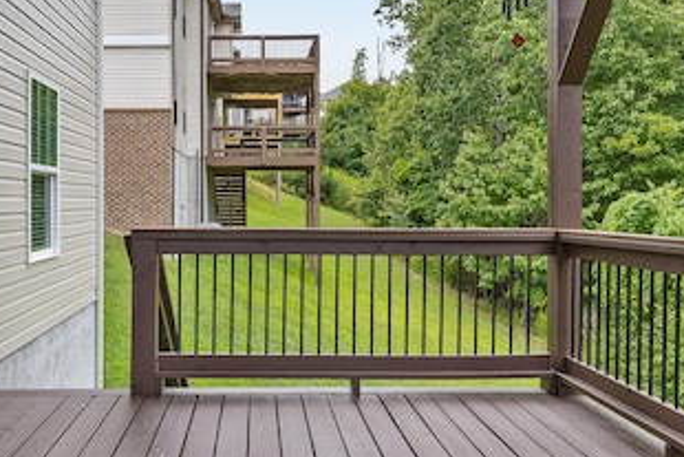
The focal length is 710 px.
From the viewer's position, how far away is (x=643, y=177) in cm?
1462

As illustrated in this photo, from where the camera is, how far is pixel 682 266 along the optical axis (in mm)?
3174

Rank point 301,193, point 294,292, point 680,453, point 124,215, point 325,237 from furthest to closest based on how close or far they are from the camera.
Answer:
1. point 301,193
2. point 294,292
3. point 124,215
4. point 325,237
5. point 680,453

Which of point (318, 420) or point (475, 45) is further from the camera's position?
point (475, 45)

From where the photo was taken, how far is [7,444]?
2.99m

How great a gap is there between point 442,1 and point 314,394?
15485 mm

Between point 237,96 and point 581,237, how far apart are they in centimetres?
1498

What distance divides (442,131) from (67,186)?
40.6 feet

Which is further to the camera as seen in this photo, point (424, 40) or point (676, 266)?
point (424, 40)

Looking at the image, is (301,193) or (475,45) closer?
(475,45)

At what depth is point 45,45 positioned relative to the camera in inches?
221

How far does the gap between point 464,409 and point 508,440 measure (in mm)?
483

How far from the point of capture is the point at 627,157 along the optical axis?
580 inches

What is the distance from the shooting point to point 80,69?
6.87 m

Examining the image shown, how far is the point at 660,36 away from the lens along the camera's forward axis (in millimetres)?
14466

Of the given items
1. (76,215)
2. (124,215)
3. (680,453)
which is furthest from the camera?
(124,215)

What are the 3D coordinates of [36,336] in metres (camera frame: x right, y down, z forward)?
(-2.44, 0.86, 5.41)

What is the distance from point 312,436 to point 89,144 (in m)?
5.08

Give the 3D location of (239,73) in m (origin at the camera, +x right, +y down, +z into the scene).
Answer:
(-2.13, -3.16, 14.19)

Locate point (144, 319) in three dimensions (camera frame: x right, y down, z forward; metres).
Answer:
(-1.09, 0.50, 3.80)

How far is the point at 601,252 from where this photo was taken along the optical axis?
12.4 ft

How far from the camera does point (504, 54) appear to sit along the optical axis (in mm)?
15839

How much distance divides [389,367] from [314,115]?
10150 mm
